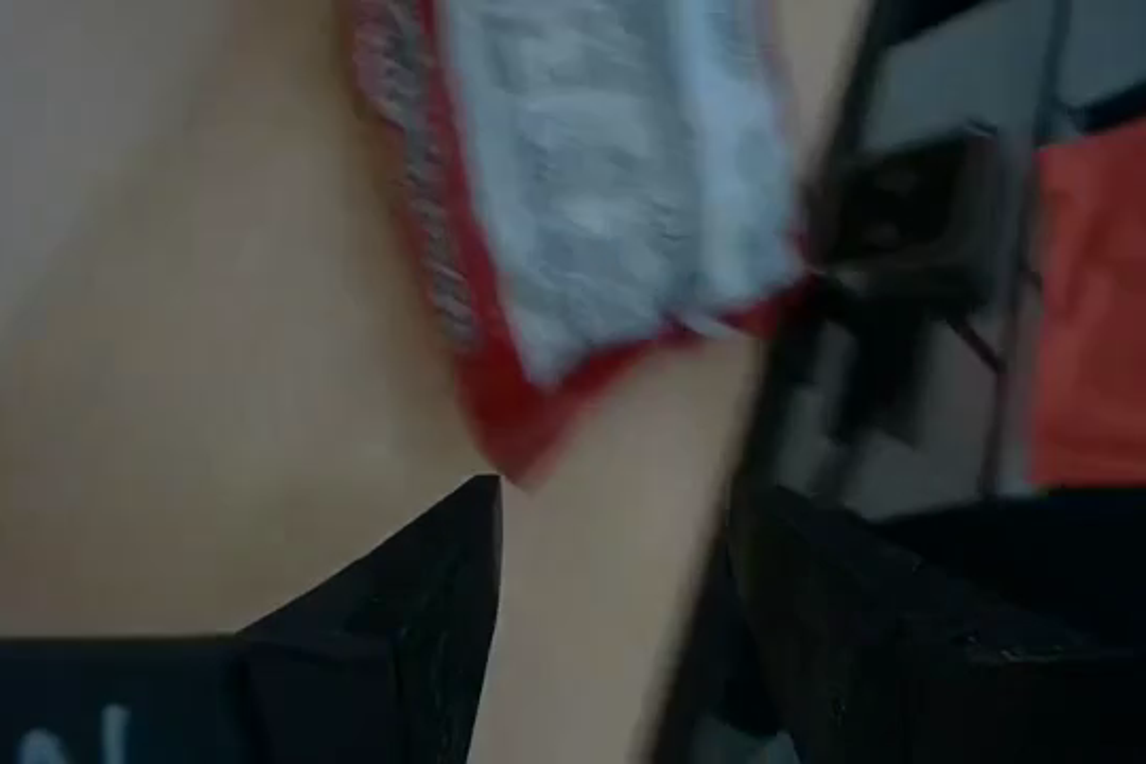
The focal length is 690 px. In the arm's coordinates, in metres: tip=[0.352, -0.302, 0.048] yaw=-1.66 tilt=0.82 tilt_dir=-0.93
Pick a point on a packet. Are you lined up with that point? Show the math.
Packet: pixel (578, 192)
Where the gripper would land if lowered vertically: (474, 506)
Offset right in the image ≈ 0.001 m
Offset up in the image ≈ 0.058 m
Image right, in the arm's axes = (cos(yaw), sin(yaw)) = (cos(-1.66), sin(-1.66)) = (-0.089, -0.996)
Image up, in the arm's axes = (-sin(yaw), cos(yaw)) = (0.996, -0.089)
Move = offset right × image right + offset up × image up = 0.001 × (-0.089, -0.996) + 0.058 × (0.996, -0.089) = (0.058, -0.006) m
New position = tip + move = (0.352, -0.302) + (0.058, -0.006) = (0.410, -0.308) m
Length of the move = √(0.058² + (-0.006)²) = 0.058 m
Lined up (within 0.02 m)? 0.058 ≥ 0.02, so no
